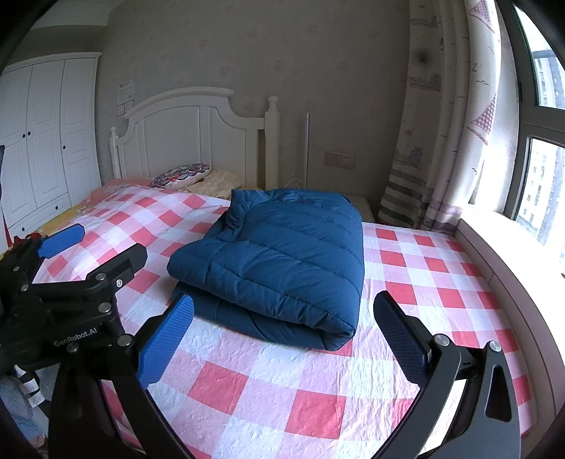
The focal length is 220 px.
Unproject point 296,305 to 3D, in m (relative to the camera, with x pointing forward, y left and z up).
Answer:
(0.228, -0.014, -0.079)

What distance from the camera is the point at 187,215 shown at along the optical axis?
612 mm

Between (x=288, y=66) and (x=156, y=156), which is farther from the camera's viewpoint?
(x=156, y=156)

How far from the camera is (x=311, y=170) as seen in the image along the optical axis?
4.108 ft

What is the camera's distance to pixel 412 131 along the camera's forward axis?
0.776 m

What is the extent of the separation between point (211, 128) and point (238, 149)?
0.802 feet

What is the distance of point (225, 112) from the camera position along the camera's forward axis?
1176mm

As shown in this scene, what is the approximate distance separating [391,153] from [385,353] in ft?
3.818

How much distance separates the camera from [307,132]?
1.119m

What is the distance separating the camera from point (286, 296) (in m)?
0.234

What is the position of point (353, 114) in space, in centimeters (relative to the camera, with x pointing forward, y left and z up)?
(105.3, -39.6, 66.2)

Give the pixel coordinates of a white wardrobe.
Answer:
(42,134)

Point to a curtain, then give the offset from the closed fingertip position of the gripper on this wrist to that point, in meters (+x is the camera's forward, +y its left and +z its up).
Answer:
[441, 124], offset (0.426, -0.570, 0.428)

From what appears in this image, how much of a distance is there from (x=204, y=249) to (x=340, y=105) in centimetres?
115.1

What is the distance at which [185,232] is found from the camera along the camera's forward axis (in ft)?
1.715

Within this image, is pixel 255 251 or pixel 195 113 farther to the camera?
pixel 195 113

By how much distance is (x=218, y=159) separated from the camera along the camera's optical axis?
1325 mm

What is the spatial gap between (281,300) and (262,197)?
0.756ft

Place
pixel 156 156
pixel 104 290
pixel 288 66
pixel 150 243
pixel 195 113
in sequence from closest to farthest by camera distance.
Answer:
pixel 104 290 < pixel 150 243 < pixel 288 66 < pixel 195 113 < pixel 156 156
